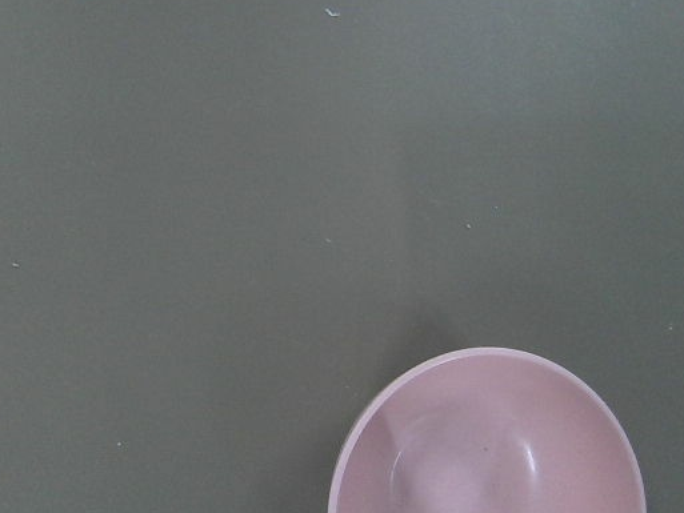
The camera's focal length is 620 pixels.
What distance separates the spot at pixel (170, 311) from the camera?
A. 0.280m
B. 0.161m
A. 0.280m
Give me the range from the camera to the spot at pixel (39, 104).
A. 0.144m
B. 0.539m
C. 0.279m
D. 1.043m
C. 0.279m
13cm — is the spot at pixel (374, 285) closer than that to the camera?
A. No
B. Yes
A. No
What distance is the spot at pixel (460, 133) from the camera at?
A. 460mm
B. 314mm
B. 314mm
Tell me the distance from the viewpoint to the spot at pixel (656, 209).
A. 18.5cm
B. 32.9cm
B. 32.9cm
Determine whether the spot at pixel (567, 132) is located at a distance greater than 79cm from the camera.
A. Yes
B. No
B. No
